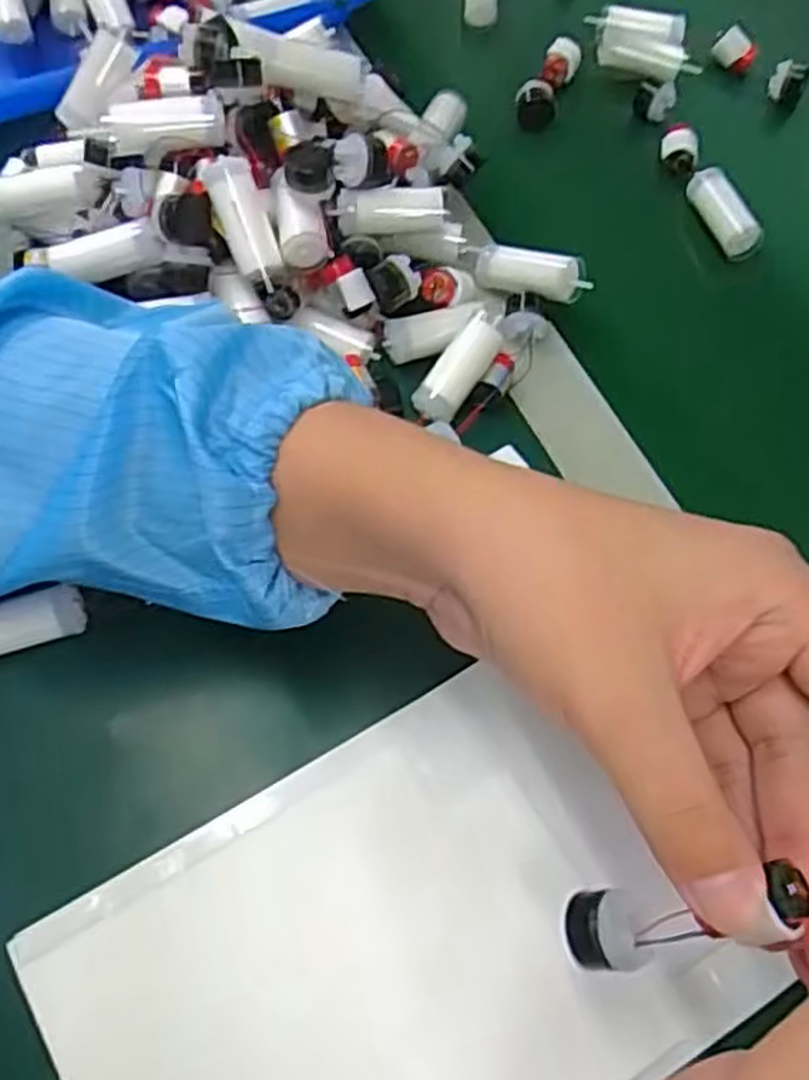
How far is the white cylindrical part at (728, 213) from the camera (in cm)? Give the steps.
Opposite edges: (695, 171), (750, 254)
Real size ≈ 5.4 cm
Size in the image = √((750 - 695)² + (254 - 171)²) = 100 px
Focal length ≈ 840 px
Distance from the camera = focal length × real size / size in the image = 840 × 5.4 / 100 = 45.4 cm
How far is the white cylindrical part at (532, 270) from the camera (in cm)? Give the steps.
Opposite edges: (474, 265), (593, 284)
Real size ≈ 5.8 cm
Size in the image = √((593 - 474)² + (284 - 265)²) = 121 px
Distance from the camera = focal length × real size / size in the image = 840 × 5.8 / 121 = 40.3 cm
